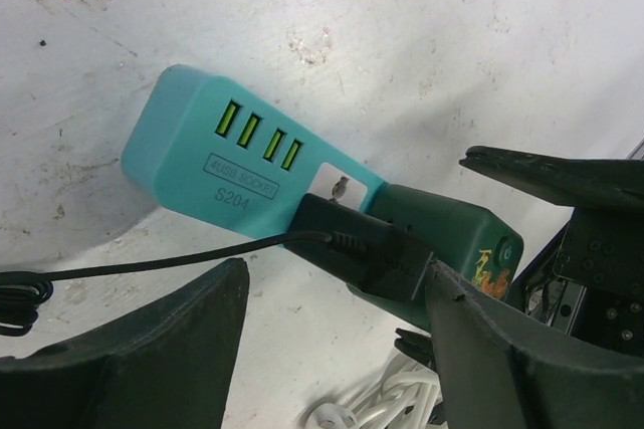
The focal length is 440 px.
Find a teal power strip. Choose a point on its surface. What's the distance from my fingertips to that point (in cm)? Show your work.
Where the fingertips would meet: at (335, 267), depth ≈ 14.9 cm
Teal power strip: at (220, 157), depth ≈ 15.1 cm
Forward = object depth − fingertip depth = 15.1 − 14.9 = 0.2 cm
Right of the fingertips ≈ -4.0 cm
Down from the fingertips ≈ -3.8 cm
Total distance = √(forward² + right² + down²) = √(0.2² + (-4.0)² + (-3.8)²) = 5.5 cm
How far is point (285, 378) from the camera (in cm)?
26.1
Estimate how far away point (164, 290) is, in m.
0.188
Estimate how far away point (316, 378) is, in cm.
28.1
